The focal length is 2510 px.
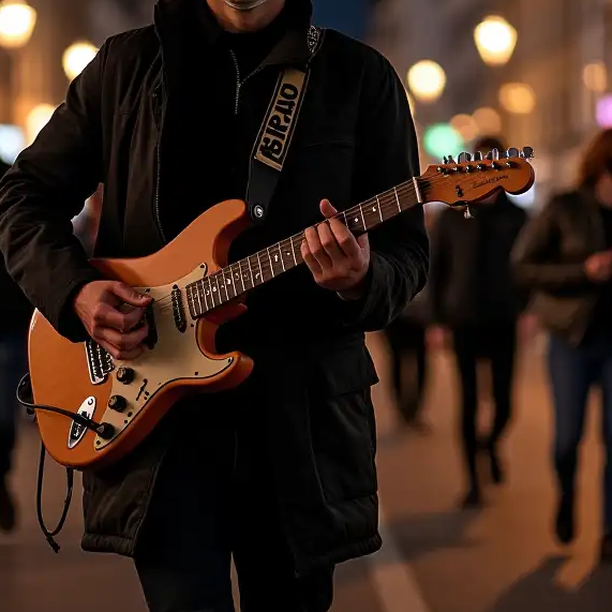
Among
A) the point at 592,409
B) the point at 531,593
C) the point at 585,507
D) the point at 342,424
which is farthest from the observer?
the point at 592,409

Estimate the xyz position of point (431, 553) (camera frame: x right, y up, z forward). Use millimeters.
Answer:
(602, -1190, 12148)

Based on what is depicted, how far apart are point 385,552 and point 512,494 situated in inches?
115

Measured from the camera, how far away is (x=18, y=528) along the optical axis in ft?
43.1

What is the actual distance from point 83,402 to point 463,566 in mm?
6364

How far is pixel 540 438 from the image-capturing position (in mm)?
19558

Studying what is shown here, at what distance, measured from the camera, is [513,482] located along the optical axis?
1579 cm

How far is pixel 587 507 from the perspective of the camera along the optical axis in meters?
14.2

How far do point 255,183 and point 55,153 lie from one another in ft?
1.72

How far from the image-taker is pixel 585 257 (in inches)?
478

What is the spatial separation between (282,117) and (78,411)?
80 centimetres

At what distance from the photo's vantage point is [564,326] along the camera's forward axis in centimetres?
1200

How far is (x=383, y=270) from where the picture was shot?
5075 millimetres

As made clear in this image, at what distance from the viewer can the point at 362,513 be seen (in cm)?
530

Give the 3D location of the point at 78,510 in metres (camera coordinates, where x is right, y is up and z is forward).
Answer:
(-1.28, -1.15, 14.14)

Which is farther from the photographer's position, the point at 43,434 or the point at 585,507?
the point at 585,507

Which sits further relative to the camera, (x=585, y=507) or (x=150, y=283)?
(x=585, y=507)

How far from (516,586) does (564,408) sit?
5.20 feet

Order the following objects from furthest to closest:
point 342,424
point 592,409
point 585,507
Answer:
point 592,409 → point 585,507 → point 342,424

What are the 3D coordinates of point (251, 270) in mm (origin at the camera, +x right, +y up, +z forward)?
(-112, 72, 5128)

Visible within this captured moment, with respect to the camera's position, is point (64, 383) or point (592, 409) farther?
point (592, 409)

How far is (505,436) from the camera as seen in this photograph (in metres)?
19.7

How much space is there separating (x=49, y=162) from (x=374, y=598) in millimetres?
5397
